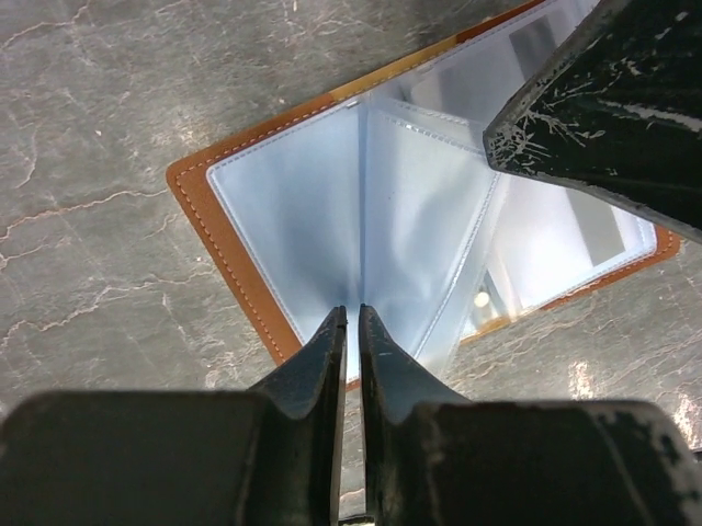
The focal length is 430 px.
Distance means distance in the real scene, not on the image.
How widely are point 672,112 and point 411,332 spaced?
10.4 cm

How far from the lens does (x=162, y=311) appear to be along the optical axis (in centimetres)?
15.5

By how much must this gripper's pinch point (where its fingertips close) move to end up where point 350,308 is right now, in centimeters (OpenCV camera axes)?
(-0.1, -0.4, 0.5)

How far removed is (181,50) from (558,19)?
0.119 metres

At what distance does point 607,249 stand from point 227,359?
0.487ft

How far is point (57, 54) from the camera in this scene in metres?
0.126

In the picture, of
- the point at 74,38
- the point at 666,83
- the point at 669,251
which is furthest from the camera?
the point at 669,251

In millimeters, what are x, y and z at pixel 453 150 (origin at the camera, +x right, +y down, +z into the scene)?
(31, -37, 141)

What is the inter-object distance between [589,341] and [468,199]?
87mm

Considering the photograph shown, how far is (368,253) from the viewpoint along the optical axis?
148mm

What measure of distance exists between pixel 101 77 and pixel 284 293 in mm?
88

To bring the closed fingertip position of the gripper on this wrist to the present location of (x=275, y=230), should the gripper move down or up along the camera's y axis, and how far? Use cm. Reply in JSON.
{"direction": "up", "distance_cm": 3.1}

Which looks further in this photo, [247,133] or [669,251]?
[669,251]

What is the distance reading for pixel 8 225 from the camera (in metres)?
0.140

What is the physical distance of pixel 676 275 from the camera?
173mm

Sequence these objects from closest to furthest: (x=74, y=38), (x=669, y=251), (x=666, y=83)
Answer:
(x=666, y=83)
(x=74, y=38)
(x=669, y=251)

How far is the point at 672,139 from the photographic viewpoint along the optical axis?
0.082m

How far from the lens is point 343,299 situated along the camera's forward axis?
6.03 inches

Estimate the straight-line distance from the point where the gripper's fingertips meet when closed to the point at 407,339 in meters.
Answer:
0.025

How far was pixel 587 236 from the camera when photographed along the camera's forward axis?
0.156m

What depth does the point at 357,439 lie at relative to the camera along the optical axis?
0.183 m

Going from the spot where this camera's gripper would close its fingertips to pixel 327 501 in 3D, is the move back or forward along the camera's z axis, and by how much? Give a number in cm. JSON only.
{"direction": "back", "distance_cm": 8.2}

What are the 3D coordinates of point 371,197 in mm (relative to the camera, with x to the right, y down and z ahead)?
(5, -22, 143)

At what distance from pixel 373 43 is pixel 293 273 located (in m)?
0.079

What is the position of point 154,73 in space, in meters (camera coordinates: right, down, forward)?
(-0.062, -0.058, 0.130)

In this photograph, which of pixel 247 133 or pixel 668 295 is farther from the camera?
pixel 668 295

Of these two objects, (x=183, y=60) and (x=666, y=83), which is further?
(x=183, y=60)
